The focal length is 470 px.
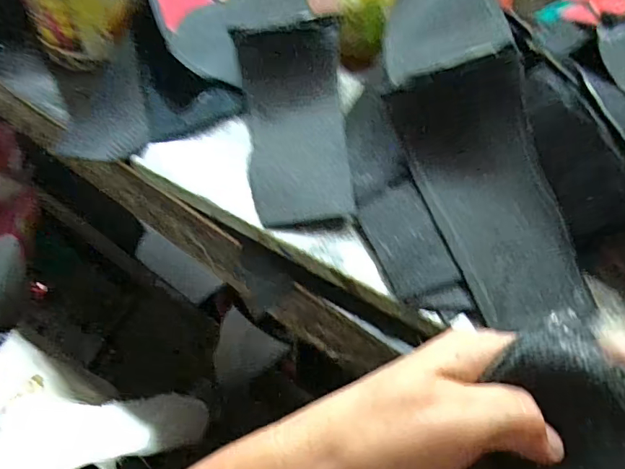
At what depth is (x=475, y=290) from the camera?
1.054ft

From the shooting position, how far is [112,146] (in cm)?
43.6

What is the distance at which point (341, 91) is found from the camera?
1.424 feet

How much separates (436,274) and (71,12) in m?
0.429

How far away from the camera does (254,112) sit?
0.437 m

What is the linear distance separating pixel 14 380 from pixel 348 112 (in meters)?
0.405

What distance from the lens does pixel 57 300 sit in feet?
3.543

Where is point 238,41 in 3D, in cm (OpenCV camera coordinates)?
(-6.8, -17.6, 43.0)

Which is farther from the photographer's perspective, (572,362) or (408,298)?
(408,298)

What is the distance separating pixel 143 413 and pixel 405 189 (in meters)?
0.344

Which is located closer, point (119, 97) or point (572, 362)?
point (572, 362)

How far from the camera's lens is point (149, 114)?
1.508 ft

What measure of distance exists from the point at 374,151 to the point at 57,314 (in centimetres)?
97.1

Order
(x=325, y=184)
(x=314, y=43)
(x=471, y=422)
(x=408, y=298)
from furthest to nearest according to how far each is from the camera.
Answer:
1. (x=314, y=43)
2. (x=325, y=184)
3. (x=408, y=298)
4. (x=471, y=422)

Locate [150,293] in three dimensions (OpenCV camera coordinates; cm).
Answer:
(-41.6, 15.1, 121.0)

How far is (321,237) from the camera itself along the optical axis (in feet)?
1.173

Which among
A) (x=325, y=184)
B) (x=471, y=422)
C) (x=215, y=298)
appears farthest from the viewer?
(x=215, y=298)

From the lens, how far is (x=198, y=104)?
440 millimetres

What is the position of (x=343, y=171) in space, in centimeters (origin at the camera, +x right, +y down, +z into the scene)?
(2.6, -5.2, 38.8)

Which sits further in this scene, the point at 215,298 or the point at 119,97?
the point at 215,298

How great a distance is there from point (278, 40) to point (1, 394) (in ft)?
1.326

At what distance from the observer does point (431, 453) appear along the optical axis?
0.162m

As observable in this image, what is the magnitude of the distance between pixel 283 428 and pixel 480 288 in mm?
182
